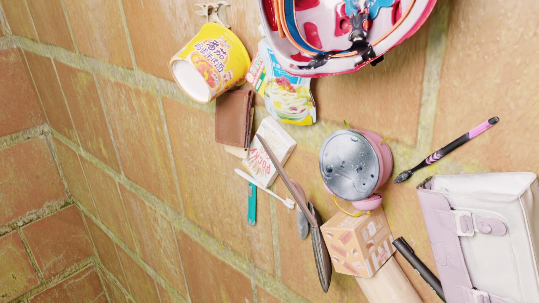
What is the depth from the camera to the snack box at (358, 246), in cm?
69.0
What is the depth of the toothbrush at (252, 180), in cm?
89.6
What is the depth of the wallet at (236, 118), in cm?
83.2
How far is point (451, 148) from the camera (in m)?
0.554
